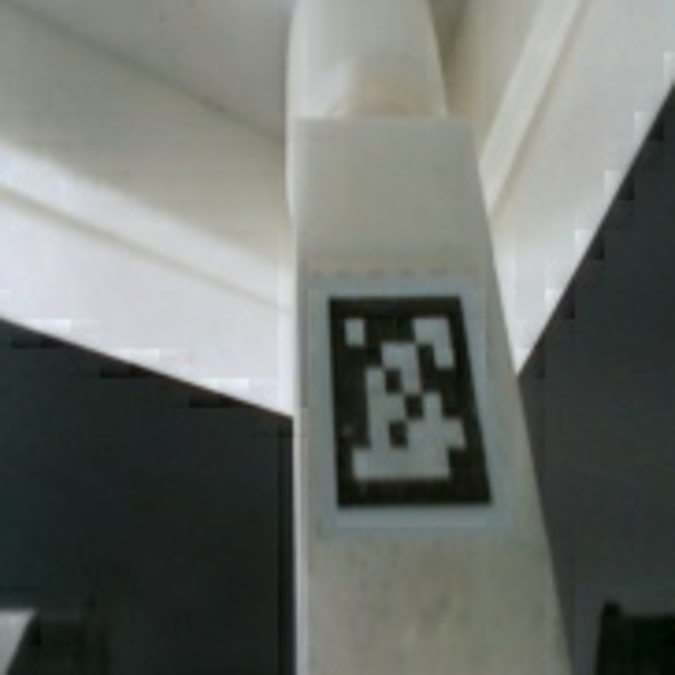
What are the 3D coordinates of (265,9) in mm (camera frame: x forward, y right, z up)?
(130, -16, 41)

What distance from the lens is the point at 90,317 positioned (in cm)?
13.2

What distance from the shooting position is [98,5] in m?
0.13

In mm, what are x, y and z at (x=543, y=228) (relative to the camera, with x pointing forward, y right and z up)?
(126, 43, 13)

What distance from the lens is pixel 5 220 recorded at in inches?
4.73

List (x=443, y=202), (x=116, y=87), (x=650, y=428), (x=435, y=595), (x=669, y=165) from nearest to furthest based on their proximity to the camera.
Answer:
(x=435, y=595), (x=443, y=202), (x=116, y=87), (x=669, y=165), (x=650, y=428)

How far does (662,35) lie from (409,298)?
0.06m

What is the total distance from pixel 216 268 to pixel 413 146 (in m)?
0.05

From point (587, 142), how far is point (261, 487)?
0.13 meters

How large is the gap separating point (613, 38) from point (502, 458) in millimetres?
55

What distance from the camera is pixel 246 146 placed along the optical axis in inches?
5.46

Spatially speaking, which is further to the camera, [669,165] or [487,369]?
[669,165]

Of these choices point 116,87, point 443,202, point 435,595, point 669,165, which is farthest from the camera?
point 669,165

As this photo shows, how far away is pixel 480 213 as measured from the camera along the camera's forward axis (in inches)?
3.78

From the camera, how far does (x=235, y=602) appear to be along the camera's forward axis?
0.804 feet

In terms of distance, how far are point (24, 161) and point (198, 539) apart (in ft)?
0.41

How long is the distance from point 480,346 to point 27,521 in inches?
7.43

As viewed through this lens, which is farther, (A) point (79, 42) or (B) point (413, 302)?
(A) point (79, 42)

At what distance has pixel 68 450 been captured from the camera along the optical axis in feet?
0.64

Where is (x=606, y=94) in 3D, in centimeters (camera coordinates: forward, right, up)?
(11.2, 5.0, 2.6)

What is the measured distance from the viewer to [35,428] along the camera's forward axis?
0.625 ft

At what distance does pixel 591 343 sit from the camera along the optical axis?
0.608ft

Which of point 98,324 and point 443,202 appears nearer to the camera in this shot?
point 443,202
